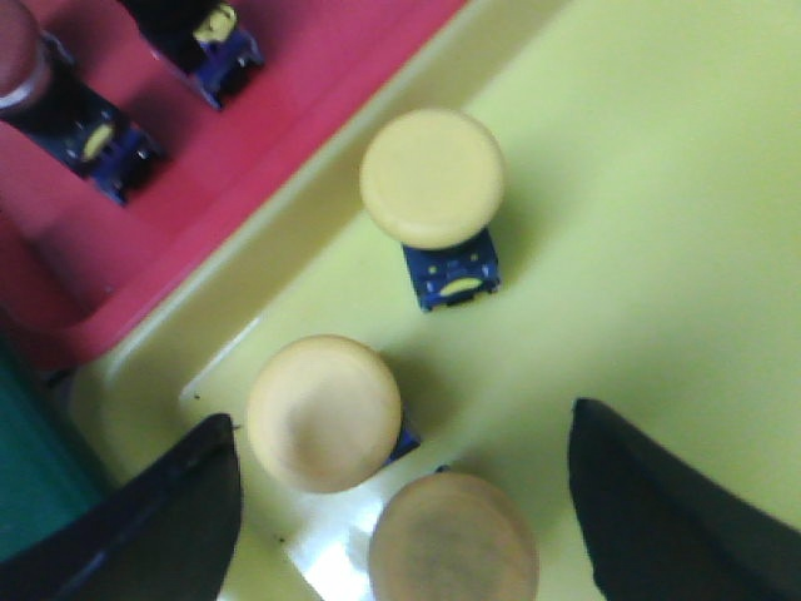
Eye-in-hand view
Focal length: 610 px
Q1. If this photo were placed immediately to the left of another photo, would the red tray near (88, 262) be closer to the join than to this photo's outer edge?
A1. no

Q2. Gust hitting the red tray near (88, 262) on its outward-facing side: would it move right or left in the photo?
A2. right

